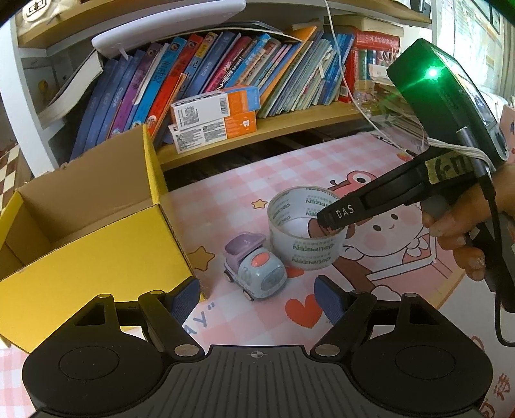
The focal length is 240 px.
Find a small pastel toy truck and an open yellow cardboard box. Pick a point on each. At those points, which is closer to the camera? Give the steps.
Small pastel toy truck: at (254, 270), depth ≈ 19.4 cm
Open yellow cardboard box: at (97, 251), depth ≈ 13.1 cm
Depths: 13.1 < 19.4
Closer to the camera: open yellow cardboard box
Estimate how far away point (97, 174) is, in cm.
28.2
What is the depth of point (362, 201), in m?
0.133
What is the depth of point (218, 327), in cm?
19.6
